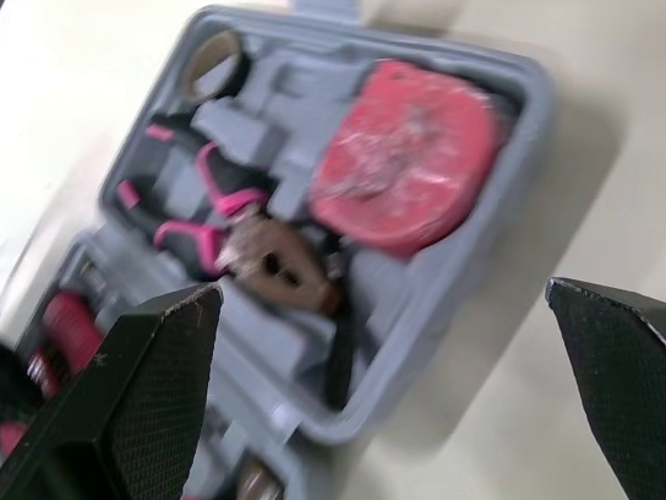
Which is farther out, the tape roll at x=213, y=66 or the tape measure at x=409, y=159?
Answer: the tape roll
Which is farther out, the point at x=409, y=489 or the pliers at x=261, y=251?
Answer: the pliers at x=261, y=251
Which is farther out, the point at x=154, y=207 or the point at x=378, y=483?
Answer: the point at x=154, y=207
